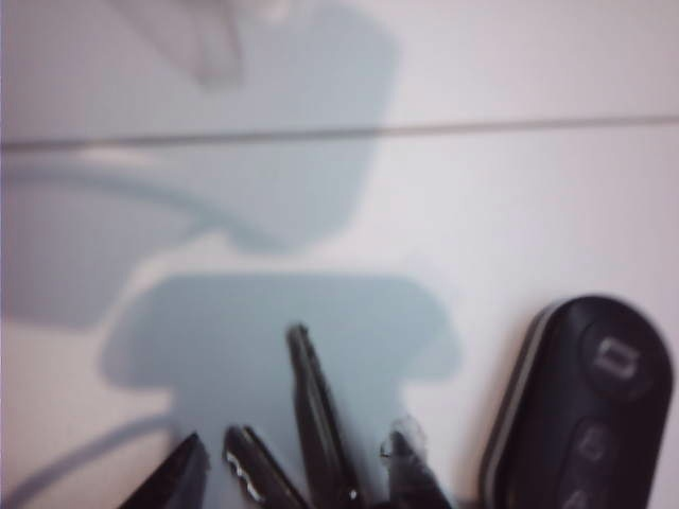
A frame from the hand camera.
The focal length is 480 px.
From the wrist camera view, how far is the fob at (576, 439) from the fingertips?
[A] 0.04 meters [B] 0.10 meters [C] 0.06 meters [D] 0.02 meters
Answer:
C
